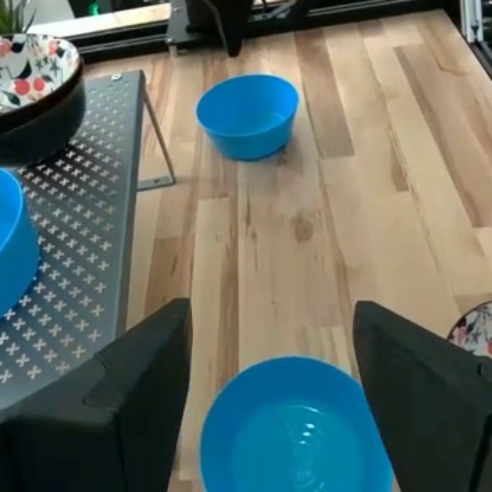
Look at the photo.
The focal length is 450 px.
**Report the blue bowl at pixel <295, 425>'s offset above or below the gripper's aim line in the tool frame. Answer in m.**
down 0.180 m

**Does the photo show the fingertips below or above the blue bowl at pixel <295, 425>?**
above

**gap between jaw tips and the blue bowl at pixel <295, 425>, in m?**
0.247 m

